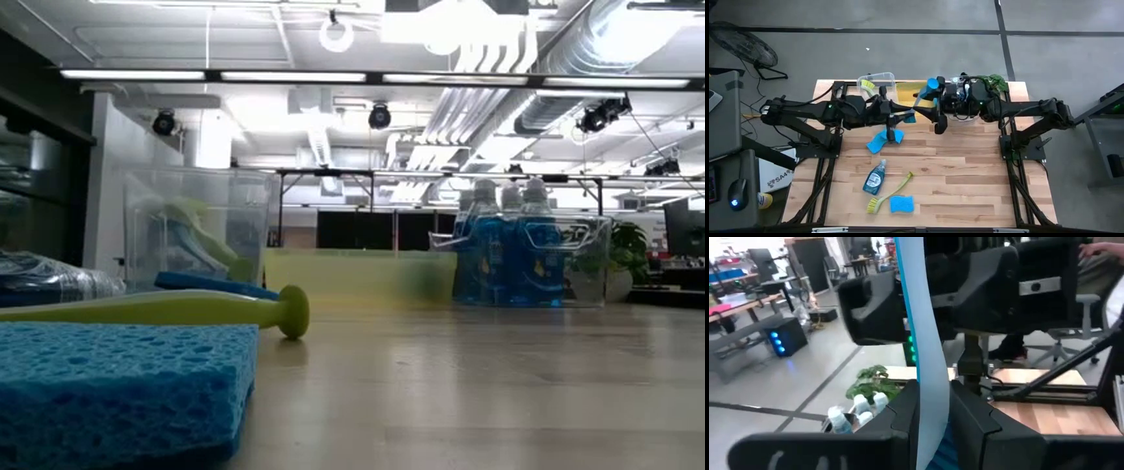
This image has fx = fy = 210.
Q: depth from camera for the handle at <923, 353>
A: 0.1 m
Q: Taking 0.26 m as the threshold, is pixel <1110, 389> beyond it from the camera?
A: Yes
Q: Which has the larger depth value, pixel <834, 395> or pixel <979, 422>?
A: Pixel <834, 395>
